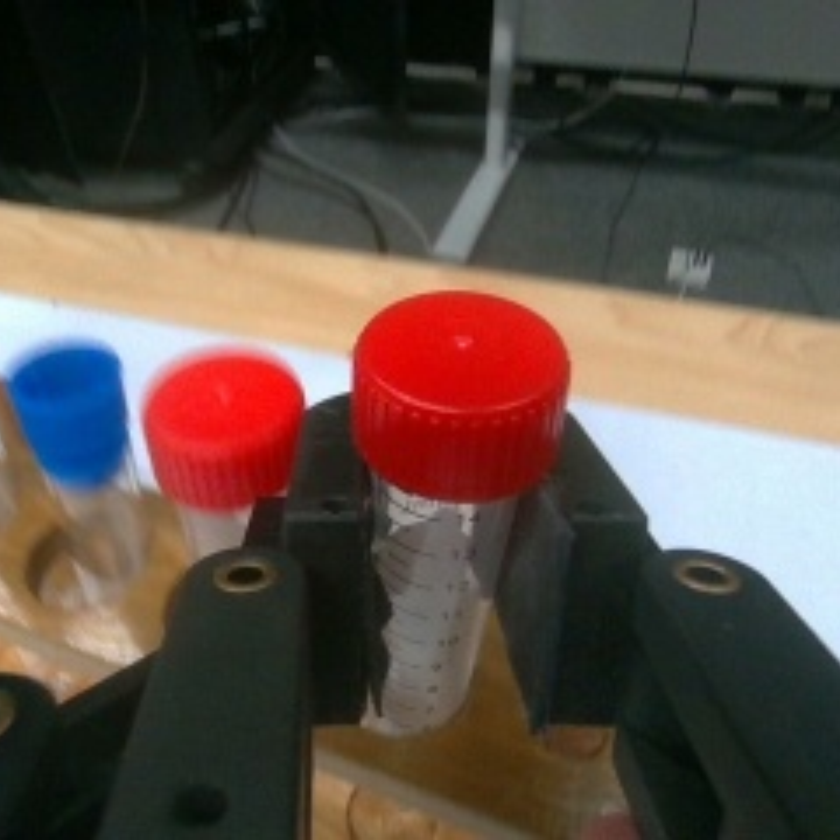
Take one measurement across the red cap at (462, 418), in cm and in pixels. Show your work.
Actual size ~ 1.8 cm
Opposite edges: (462, 292), (462, 498)
Apparent size = 498 - 292 = 206 px
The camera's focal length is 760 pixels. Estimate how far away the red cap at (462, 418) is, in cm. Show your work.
Depth = focal length * actual size / apparent size = 760 * 1.8 / 206 = 6.6 cm
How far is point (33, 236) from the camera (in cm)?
41.9
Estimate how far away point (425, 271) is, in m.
0.375
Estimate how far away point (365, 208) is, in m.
1.601
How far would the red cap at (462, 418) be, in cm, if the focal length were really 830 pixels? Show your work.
Depth = focal length * actual size / apparent size = 830 * 1.8 / 206 = 7.3 cm
